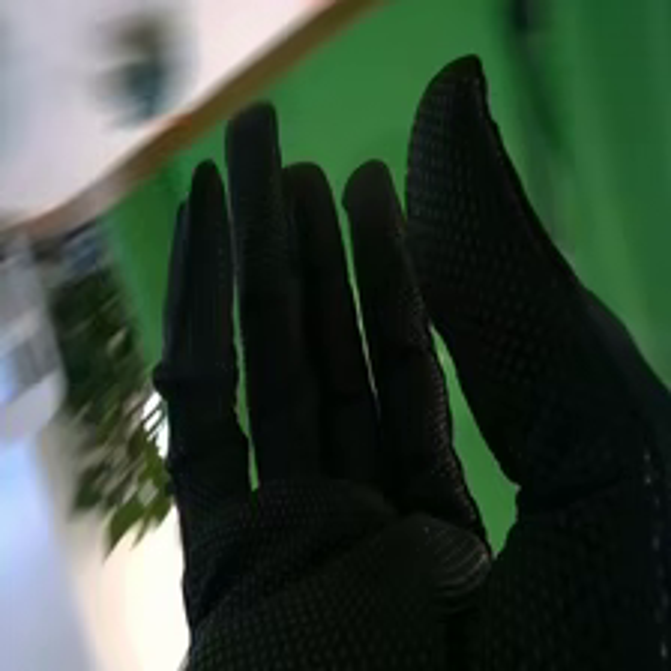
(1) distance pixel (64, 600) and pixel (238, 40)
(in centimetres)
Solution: Estimated: 299.5 cm.
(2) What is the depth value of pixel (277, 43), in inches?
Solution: Around 11.4 in.
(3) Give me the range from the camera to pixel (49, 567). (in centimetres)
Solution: 230.7 cm.
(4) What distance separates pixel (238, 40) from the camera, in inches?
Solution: Looks like 10.3 in.
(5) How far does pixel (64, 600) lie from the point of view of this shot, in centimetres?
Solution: Its depth is about 232.8 cm.
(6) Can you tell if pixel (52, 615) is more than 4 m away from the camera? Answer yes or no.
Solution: no
